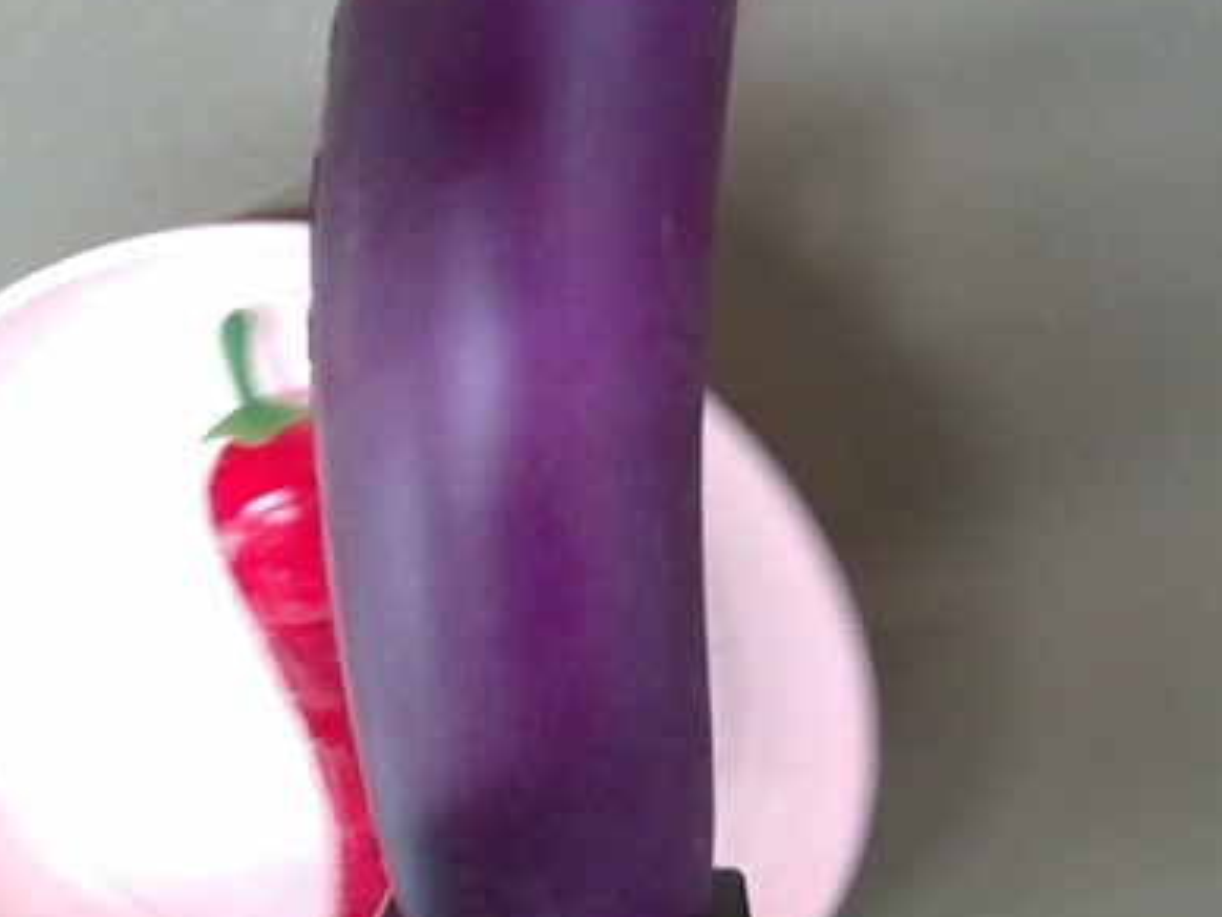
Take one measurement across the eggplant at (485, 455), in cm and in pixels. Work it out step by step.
True size ≈ 3.3 cm
Endpoints: (320, 450), (697, 463)
Size in the image = √((697 - 320)² + (463 - 450)²) = 377 px
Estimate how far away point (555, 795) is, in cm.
11.0
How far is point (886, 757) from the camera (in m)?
0.251
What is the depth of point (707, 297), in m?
0.108
